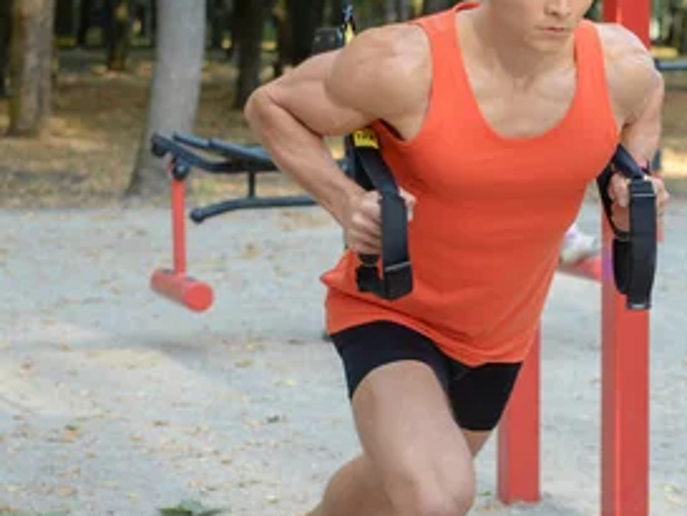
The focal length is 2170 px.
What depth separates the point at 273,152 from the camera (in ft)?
14.1

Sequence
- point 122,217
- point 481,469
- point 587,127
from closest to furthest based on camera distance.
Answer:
point 587,127 < point 481,469 < point 122,217

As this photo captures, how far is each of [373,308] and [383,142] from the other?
332 millimetres

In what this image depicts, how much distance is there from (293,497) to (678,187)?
12322mm

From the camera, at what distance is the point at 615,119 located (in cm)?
420

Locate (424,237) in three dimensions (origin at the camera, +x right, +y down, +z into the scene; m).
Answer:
(0.15, -0.04, 4.16)

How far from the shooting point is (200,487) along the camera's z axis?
273 inches

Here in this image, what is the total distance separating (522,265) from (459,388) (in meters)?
0.32

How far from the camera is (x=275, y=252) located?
1316 centimetres

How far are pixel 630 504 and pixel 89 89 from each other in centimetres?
2813

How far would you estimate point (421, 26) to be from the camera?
419cm

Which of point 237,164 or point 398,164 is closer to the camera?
point 398,164

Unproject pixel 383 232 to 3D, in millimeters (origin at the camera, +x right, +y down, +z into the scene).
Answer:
(69, -43, 3733)

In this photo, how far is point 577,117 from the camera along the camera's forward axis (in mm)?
4113

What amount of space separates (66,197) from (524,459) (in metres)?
11.0

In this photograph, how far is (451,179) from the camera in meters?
4.06

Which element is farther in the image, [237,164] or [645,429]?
[237,164]

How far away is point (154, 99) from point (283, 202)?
25.8ft

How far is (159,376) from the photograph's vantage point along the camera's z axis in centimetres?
894

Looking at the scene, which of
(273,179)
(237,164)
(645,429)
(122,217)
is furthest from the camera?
(273,179)

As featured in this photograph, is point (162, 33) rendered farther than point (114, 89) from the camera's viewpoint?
No

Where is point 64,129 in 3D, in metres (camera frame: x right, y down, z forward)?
(-3.07, -1.41, 24.19)

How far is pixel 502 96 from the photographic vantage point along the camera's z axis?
13.4 feet
